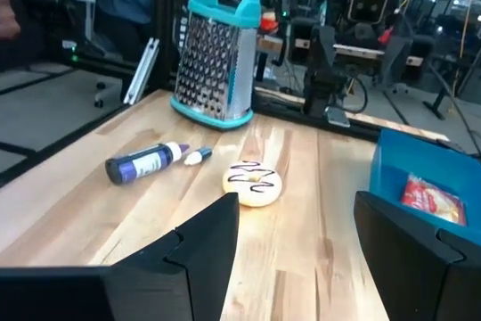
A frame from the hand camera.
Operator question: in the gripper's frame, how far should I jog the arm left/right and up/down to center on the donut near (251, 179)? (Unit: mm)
Left by 44 mm, down by 108 mm
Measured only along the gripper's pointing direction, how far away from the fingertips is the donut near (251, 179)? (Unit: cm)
26.1 cm
